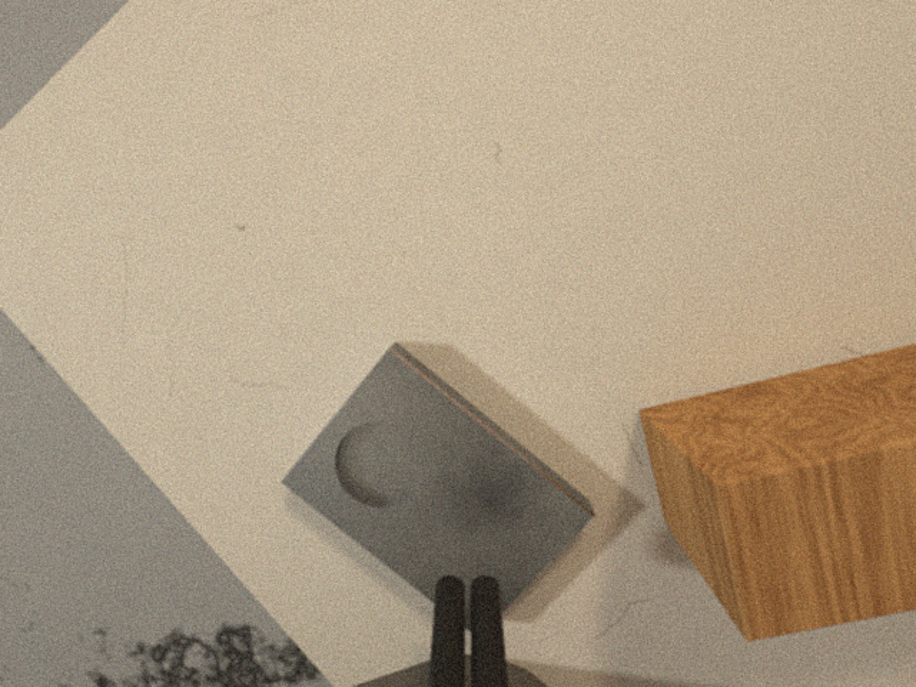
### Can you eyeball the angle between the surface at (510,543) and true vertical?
90°

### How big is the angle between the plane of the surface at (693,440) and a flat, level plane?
90°

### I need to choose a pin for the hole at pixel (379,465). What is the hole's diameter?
2.2 cm

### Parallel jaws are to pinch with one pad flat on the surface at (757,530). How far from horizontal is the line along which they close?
90°

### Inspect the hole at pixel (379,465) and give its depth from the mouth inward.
0.3 cm

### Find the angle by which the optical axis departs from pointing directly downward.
9°

